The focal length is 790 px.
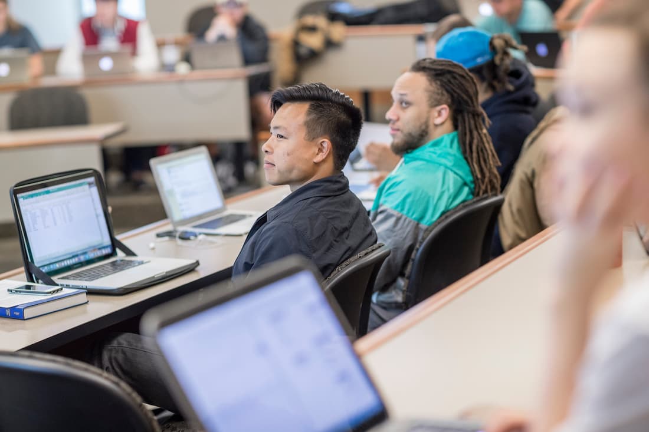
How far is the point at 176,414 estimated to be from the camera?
2.07 meters

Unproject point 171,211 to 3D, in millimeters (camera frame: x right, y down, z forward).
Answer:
(-527, -14, 2740)

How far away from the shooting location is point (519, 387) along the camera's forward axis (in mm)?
1128

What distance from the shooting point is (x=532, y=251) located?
170 cm

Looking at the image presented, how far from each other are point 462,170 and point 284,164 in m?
0.64

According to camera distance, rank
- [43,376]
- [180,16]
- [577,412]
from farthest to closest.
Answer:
[180,16] → [43,376] → [577,412]

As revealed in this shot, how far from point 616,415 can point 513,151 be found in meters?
2.63

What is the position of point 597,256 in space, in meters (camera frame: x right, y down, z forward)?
(0.24, 0.03, 0.69)

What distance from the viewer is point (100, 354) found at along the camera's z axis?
2088 mm

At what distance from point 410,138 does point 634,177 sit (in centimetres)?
202

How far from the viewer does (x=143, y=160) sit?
6.34 metres

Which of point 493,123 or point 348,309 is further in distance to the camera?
point 493,123

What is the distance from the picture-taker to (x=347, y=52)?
6.95m

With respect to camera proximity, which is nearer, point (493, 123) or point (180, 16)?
point (493, 123)

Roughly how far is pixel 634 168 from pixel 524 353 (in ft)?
2.10

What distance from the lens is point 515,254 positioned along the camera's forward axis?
65.9 inches

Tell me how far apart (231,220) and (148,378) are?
909 mm

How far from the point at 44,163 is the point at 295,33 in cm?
295

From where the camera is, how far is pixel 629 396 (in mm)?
625

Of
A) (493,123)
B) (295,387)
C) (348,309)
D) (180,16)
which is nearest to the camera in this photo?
(295,387)

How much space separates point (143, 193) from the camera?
6.06m

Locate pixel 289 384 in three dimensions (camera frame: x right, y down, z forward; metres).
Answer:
(-0.04, 0.18, 0.85)

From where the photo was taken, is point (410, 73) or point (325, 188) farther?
point (410, 73)
